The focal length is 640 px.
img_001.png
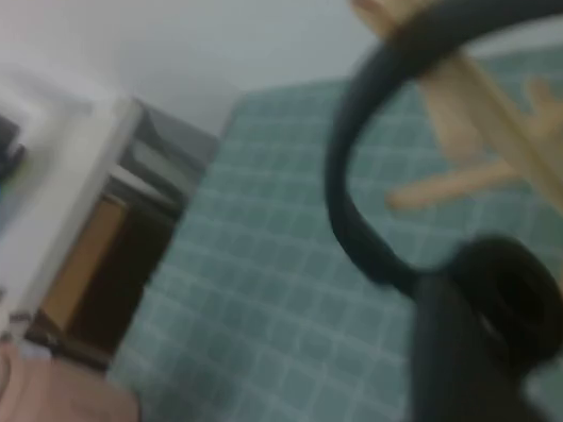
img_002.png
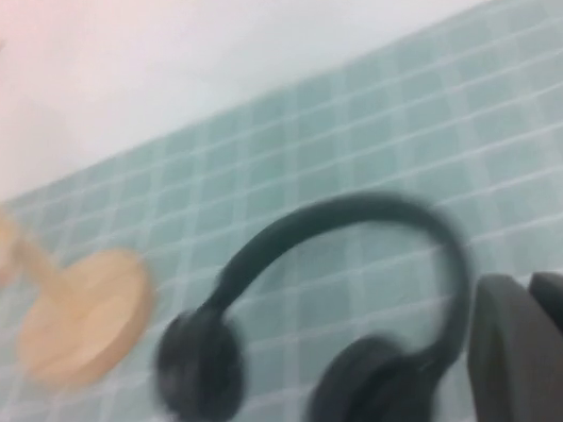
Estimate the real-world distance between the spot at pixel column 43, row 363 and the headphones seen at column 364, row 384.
approx 30.1 centimeters
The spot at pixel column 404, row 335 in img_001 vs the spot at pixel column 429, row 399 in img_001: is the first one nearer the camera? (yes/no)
no
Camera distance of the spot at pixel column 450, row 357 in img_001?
The spot at pixel column 450, row 357 in img_001 sits about 8.6 centimeters away.
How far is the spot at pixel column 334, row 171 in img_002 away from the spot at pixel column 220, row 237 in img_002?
About 12.0 centimeters.
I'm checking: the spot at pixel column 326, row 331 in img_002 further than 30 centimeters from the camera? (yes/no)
yes
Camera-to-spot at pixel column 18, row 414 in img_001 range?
The depth is 61.2 centimeters.
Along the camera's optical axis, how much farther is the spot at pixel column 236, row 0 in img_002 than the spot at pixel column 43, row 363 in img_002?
That's about 11.6 centimeters.
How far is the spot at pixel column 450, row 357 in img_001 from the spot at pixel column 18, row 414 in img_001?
They're about 61.6 centimeters apart.
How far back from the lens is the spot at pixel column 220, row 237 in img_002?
Around 58.3 centimeters.
